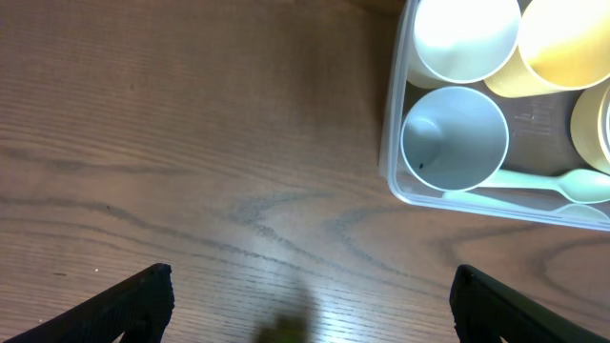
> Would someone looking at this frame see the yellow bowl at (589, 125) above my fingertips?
yes
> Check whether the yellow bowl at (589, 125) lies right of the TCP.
yes
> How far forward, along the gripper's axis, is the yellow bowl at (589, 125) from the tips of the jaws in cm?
18.9 cm
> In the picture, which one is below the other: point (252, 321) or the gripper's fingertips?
point (252, 321)
